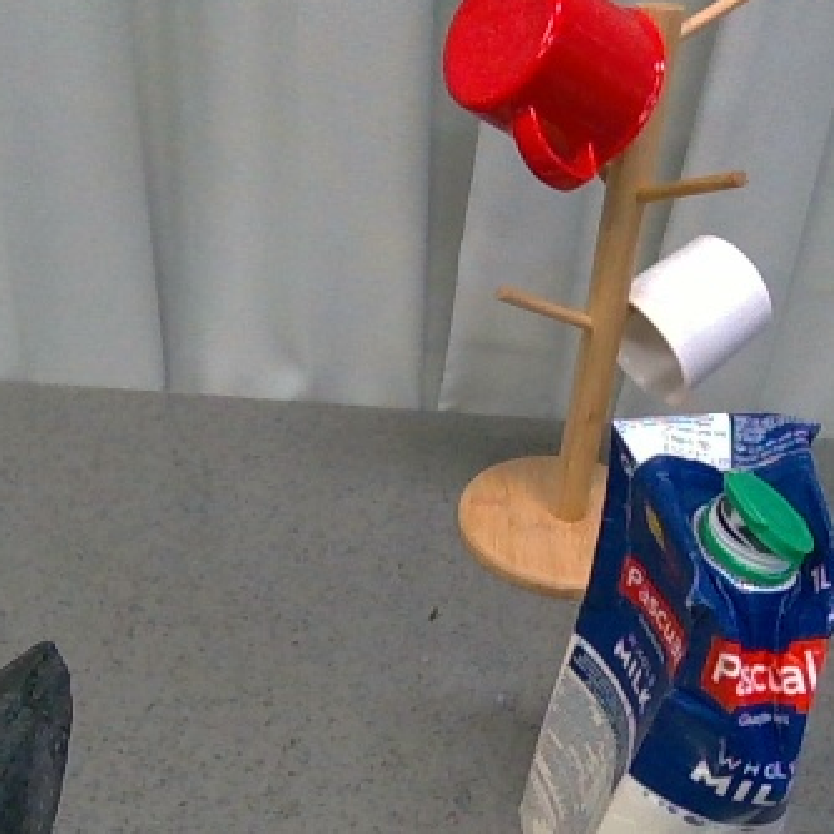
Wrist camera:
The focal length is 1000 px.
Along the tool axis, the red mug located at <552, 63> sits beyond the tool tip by 34.6 centimeters.
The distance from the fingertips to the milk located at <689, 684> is 20.0 centimeters.
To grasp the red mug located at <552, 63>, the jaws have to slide right.
